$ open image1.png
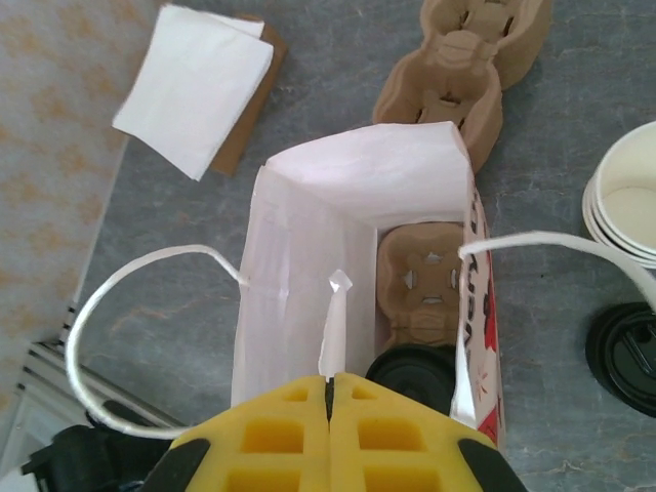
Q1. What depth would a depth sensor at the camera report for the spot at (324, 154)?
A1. The camera's distance to the spot at (324, 154) comes out to 23.3cm.

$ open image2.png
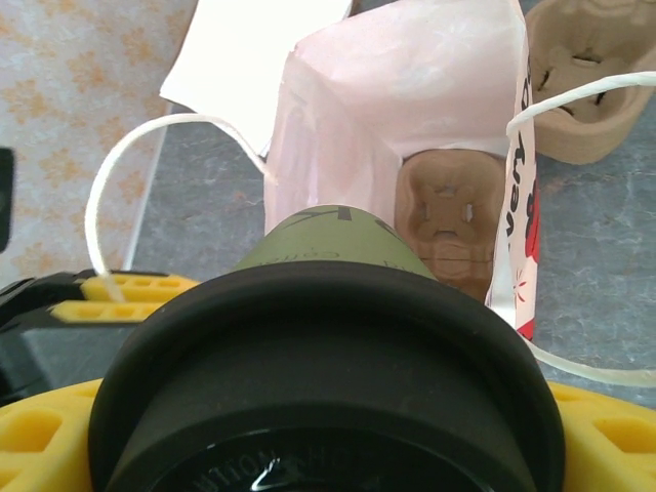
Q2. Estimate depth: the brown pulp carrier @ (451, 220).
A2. The picture puts the brown pulp carrier @ (451, 220) at a depth of 38.5cm.

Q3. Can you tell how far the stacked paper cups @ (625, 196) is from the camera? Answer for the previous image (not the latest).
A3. The range from the camera to the stacked paper cups @ (625, 196) is 33.7cm.

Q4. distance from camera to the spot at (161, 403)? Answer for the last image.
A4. The spot at (161, 403) has a depth from the camera of 6.1cm.

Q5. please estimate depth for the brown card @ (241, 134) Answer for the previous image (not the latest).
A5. In camera coordinates, the brown card @ (241, 134) has a depth of 56.3cm.

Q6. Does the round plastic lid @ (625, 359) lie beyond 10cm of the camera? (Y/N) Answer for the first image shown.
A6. Y.

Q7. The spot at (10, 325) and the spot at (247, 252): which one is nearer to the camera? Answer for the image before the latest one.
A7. Of the spot at (10, 325) and the spot at (247, 252), nearest the camera position is the spot at (247, 252).

